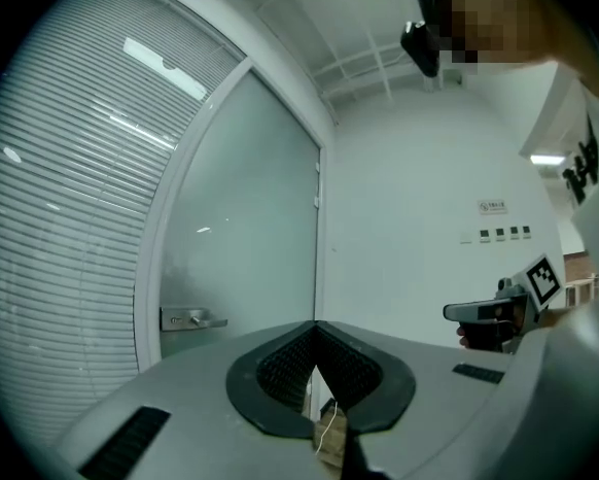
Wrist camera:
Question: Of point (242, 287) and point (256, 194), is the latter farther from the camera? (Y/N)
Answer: Y

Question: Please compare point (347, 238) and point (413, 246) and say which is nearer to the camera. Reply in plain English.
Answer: It's point (413, 246).

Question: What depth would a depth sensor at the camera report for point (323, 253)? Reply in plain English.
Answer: Maybe 108.5 cm.

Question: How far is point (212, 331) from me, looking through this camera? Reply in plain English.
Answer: The camera is 46.8 cm from point (212, 331).

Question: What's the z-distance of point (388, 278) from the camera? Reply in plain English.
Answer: 96.3 cm, roughly.

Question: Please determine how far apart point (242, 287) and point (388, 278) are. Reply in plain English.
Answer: Approximately 93.0 cm.

